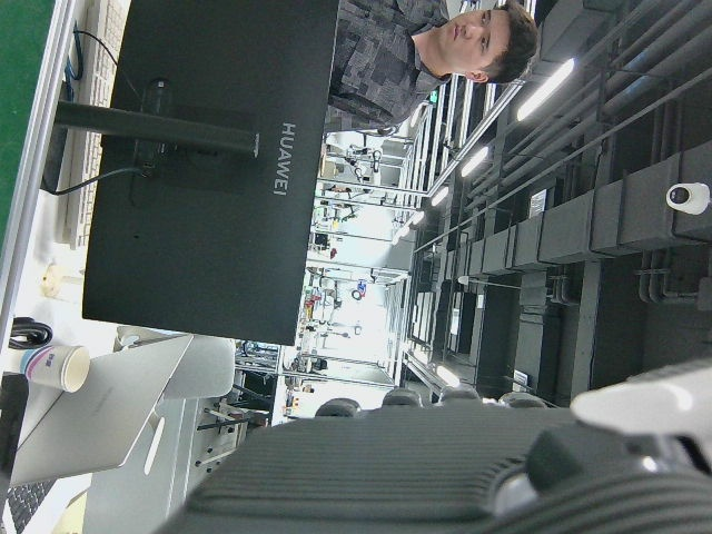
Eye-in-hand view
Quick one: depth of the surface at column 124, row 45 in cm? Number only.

74.4

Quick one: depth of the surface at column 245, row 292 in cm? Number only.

72.9

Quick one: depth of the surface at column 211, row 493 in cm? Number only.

8.8

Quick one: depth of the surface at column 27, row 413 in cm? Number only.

79.0

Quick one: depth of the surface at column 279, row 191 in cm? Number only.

72.8

